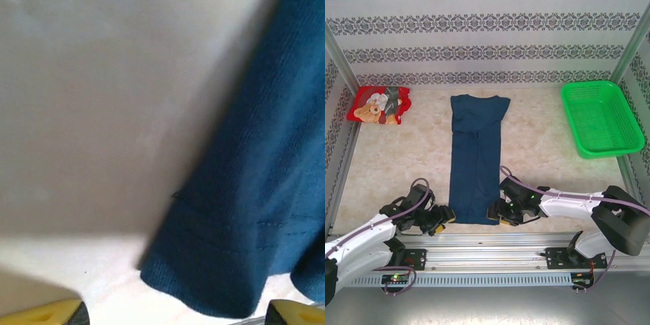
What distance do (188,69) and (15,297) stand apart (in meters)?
0.061

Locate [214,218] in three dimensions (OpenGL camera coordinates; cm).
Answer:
(1.3, -1.4, -8.9)

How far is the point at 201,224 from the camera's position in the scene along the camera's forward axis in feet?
0.296

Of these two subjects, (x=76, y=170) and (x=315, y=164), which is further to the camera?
(x=315, y=164)

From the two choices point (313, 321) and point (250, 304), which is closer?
point (313, 321)

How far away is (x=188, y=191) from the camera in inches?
3.50

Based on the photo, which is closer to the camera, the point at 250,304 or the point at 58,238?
the point at 58,238

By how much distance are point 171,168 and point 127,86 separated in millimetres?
25

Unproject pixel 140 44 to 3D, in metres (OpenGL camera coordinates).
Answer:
(-0.004, 0.021, -0.064)

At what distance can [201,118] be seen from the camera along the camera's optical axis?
81 mm

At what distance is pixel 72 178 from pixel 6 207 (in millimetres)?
13

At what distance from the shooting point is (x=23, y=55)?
0.055 m

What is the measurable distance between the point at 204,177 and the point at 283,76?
2.9 cm

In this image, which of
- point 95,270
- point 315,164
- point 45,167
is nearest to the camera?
point 45,167

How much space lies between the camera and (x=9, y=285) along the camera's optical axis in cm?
7.3

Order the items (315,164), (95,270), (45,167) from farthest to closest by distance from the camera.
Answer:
(315,164)
(95,270)
(45,167)

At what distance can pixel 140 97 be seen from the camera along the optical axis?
7.0cm

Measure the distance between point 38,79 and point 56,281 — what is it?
0.047 metres

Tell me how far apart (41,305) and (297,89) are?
79 millimetres

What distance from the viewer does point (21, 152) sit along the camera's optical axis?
2.42 inches

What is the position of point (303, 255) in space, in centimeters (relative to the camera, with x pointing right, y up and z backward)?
(6.1, -4.0, -14.7)

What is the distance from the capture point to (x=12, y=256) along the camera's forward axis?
0.071 meters

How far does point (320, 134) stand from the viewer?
0.314 feet
